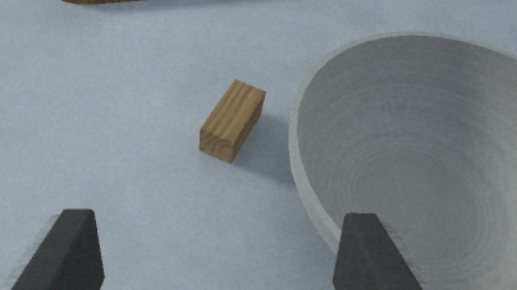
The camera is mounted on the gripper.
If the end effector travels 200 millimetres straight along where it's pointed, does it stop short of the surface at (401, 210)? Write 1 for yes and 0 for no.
0

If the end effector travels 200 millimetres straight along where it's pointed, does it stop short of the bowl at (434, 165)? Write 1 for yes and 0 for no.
0

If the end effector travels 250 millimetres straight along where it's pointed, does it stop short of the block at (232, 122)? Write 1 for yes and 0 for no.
0

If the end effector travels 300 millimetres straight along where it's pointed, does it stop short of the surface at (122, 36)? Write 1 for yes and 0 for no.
0

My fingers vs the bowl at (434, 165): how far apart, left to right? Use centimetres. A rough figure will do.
Right 11 centimetres

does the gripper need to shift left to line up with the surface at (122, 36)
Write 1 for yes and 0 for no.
1

